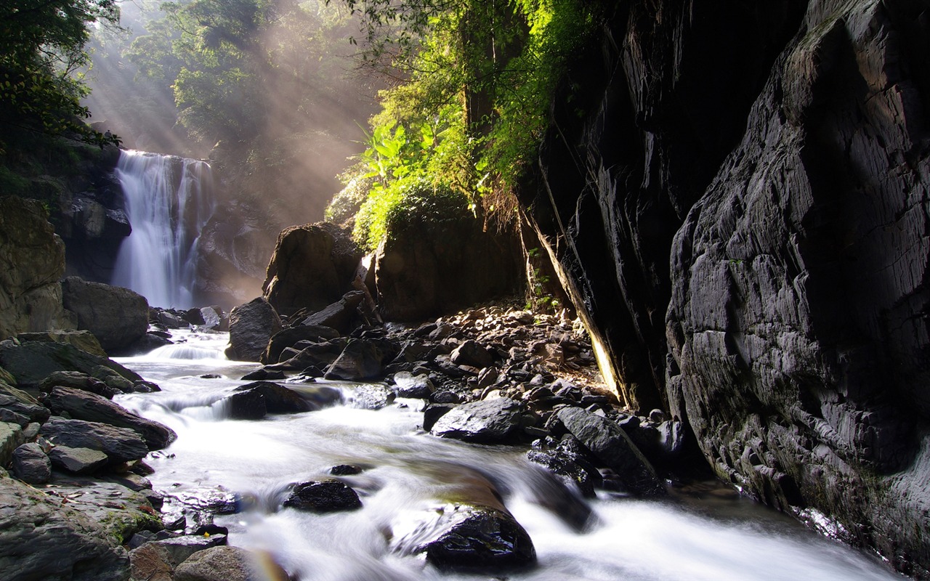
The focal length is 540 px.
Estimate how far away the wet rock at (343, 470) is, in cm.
563.3
